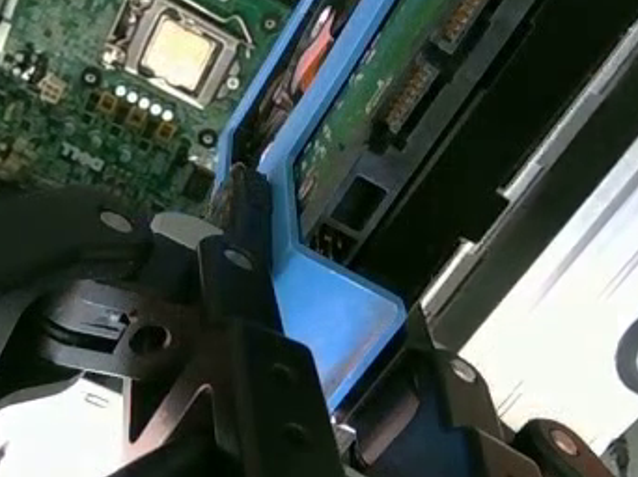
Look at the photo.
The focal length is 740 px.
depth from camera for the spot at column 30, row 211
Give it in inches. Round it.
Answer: The camera is 4 in from the spot at column 30, row 211.
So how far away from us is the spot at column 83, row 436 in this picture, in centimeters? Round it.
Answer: About 55 cm from the camera.
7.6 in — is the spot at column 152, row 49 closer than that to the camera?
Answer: No
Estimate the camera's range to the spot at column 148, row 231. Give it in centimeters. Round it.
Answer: Close to 11 cm.
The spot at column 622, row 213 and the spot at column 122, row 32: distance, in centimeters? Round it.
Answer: Around 33 cm.
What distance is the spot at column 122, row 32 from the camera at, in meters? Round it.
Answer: It's 0.40 m away.
